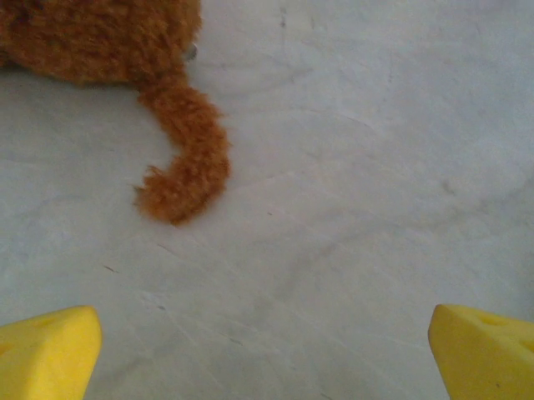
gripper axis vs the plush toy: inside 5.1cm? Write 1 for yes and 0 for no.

0

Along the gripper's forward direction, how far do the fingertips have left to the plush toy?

approx. 10.6cm

